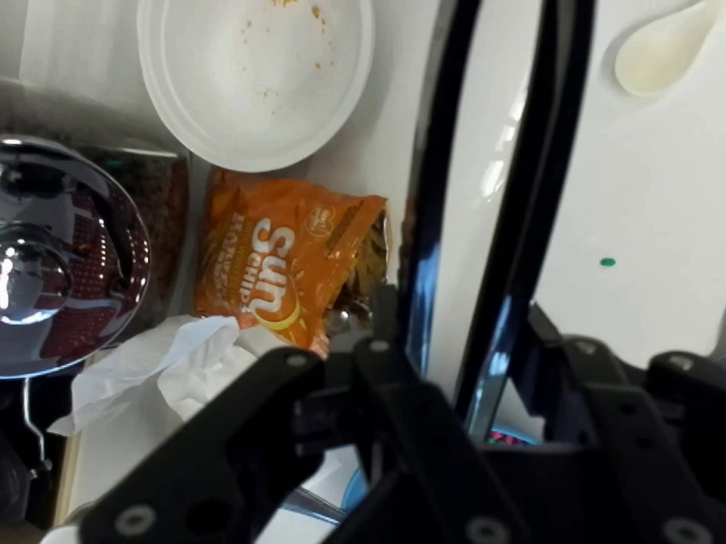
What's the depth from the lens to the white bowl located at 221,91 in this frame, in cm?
From the lens, the white bowl located at 221,91 is about 38.6 cm away.
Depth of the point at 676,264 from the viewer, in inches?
Measured from the camera, the point at 676,264 is 13.2 in away.
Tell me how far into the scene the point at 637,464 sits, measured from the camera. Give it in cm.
In this image, the depth of the point at 637,464 is roughly 8.4 cm.
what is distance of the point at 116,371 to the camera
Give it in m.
The range from the camera to the point at 116,371 is 0.327 m.
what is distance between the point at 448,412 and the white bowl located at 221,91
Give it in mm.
The distance separating the point at 448,412 and the white bowl located at 221,91 is roughly 346 mm.
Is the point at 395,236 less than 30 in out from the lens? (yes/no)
Yes.
